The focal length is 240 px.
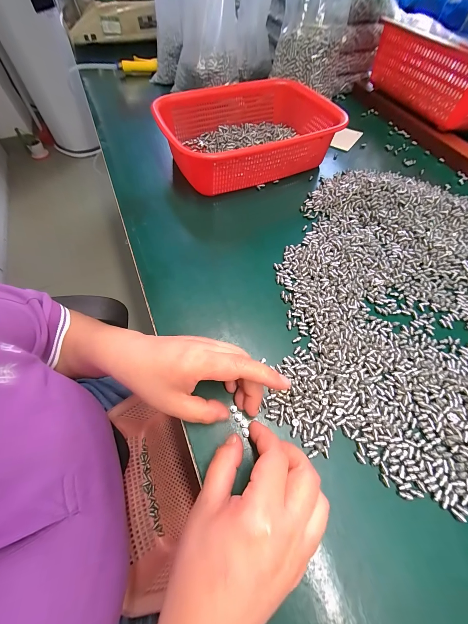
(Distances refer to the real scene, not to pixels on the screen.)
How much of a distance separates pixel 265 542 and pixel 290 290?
0.231m

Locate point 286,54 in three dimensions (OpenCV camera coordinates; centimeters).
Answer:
(10.4, -50.8, 48.1)

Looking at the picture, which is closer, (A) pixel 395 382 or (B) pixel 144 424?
(A) pixel 395 382

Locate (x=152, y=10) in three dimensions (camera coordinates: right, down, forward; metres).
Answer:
(-0.249, -0.922, 0.745)

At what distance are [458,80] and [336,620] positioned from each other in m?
0.736

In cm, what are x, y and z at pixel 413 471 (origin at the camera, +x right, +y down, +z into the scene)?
(15.2, 13.5, 20.6)

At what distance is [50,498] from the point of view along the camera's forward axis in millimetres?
181

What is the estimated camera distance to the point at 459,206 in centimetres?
36.4

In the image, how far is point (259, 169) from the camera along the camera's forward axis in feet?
1.233

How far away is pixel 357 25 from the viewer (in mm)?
501

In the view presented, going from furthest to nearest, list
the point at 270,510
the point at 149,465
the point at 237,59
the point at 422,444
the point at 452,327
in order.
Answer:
the point at 237,59 > the point at 149,465 > the point at 452,327 > the point at 422,444 > the point at 270,510

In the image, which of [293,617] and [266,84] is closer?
[293,617]

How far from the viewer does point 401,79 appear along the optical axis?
1.630 feet

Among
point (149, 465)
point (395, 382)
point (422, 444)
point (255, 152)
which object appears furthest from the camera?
point (149, 465)

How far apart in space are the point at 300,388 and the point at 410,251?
0.255 m

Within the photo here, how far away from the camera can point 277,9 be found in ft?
1.955

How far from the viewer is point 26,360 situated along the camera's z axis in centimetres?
21.3

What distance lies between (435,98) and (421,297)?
44.1 cm

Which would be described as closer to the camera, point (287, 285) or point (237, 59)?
point (287, 285)

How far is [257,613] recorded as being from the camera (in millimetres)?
138

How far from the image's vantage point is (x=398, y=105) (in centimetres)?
52.1

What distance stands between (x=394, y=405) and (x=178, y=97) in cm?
55.7

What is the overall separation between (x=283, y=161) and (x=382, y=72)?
0.398 meters
